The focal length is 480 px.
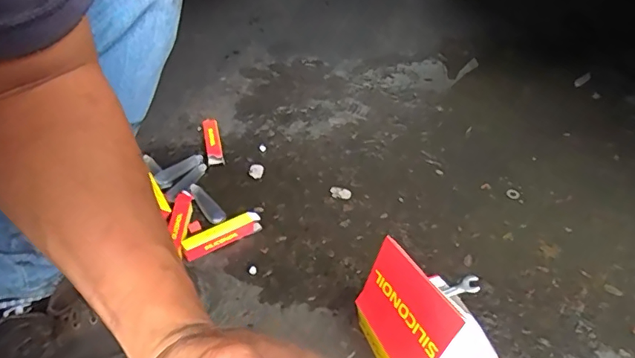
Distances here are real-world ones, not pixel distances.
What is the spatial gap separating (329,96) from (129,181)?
0.77 meters

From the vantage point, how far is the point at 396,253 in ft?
1.68

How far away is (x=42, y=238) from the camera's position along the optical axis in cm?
27.9

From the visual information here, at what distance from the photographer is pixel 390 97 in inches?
40.33

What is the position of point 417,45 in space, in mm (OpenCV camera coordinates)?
(284, -376, 1360)

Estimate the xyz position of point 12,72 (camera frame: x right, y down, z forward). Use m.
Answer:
(-0.176, -0.061, 0.278)

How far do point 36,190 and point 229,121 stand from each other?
27.42 inches

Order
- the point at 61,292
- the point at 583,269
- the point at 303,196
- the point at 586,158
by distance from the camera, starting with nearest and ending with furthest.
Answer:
the point at 61,292 < the point at 583,269 < the point at 303,196 < the point at 586,158

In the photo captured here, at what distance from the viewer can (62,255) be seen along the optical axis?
0.27 metres

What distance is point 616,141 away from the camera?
907 millimetres

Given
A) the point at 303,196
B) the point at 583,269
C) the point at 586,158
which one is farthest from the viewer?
the point at 586,158

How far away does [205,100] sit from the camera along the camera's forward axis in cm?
102.0

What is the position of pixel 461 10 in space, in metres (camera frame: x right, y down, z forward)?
(0.417, -0.486, 1.392)

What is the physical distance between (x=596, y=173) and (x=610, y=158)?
5.2cm

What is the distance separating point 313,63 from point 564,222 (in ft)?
2.18

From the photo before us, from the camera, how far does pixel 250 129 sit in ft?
3.07

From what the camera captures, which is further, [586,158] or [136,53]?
[586,158]

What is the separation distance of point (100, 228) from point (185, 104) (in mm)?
777

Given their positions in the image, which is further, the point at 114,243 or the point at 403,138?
the point at 403,138

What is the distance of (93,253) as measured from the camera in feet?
0.87

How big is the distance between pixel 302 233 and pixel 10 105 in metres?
0.49

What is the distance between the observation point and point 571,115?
102.8 cm

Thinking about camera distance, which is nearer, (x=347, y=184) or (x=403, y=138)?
(x=347, y=184)
